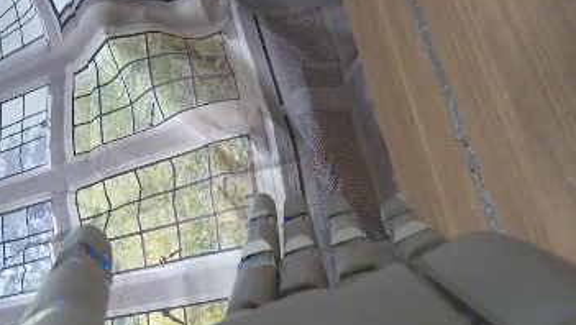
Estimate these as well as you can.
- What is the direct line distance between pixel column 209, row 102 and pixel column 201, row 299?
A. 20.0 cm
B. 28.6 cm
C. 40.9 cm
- B. 28.6 cm
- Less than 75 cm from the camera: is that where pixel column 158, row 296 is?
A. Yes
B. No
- A. Yes
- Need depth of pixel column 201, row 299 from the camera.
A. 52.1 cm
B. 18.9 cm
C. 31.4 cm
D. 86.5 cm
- A. 52.1 cm
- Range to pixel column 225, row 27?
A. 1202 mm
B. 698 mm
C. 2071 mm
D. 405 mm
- B. 698 mm
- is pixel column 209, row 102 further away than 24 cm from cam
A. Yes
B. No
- A. Yes
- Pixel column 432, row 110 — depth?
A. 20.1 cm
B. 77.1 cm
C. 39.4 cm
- C. 39.4 cm
